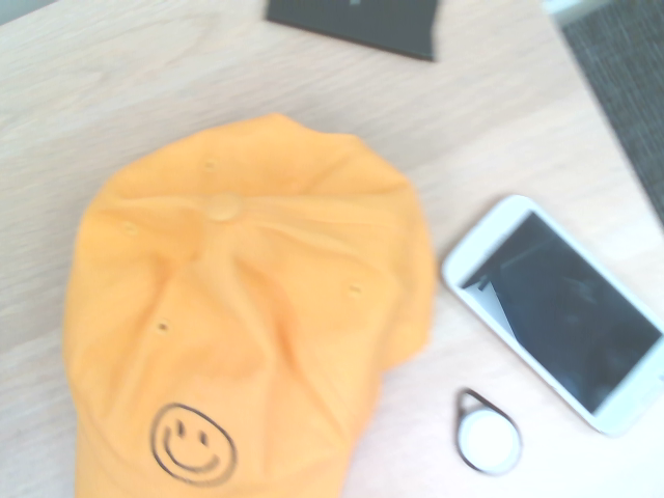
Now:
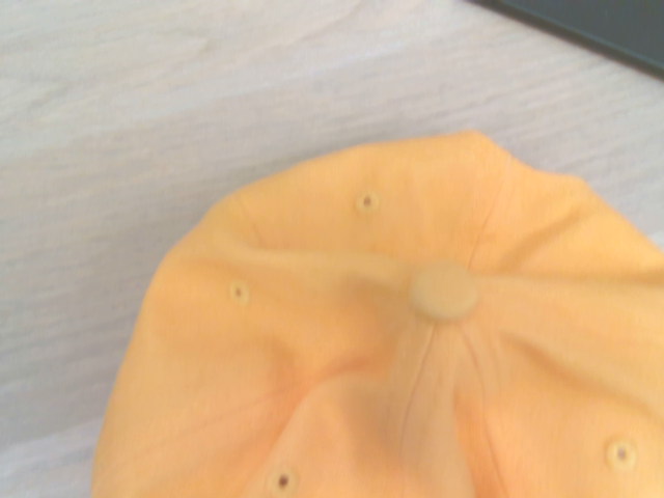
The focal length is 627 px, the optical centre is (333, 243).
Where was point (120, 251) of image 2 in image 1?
[65, 218]
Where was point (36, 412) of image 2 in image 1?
[25, 326]
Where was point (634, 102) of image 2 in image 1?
[397, 78]
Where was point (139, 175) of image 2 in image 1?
[70, 168]
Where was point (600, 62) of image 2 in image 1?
[371, 53]
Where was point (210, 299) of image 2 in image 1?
[108, 237]
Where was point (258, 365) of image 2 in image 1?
[139, 271]
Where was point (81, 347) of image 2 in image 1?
[48, 282]
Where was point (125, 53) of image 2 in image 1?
[51, 87]
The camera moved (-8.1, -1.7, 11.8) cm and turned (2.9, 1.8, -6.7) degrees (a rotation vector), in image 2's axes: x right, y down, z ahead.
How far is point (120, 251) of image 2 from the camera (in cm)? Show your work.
Match in image 1: (65, 218)
Lens distortion: small
Corrected for the turn = (65, 218) rotated by (-2.9, -1.8, 6.7) degrees = (45, 217)
Parallax in x = 45 - 120 = -75 px
Pixels from centre = 45 - 333 = -288 px
Depth = (focal length * move right - pixels from centre * move ahead) / parallax = (627 * (-8.1) - (-288) * 11.8) / (-75) = (-5078.7 - (-3398.4)) / (-75) = -1680.3 / (-75) = 22.4 cm
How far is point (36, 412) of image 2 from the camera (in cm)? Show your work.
Match in image 1: (25, 326)
Lens distortion: small
Corrected for the turn = (25, 326) rotated by (-2.9, -1.8, 6.7) degrees = (-12, 321)
Parallax in y = 321 - 412 = -91 px
Pixels from centre = 321 - 243 = 78 px
Depth = (focal length * move down - pixels from centre * move ahead) / parallax = (627 * (-1.7) - 78 * 11.8) / (-91) = (-1065.9 - 920.4) / (-91) = -1986.3 / (-91) = 21.8 cm
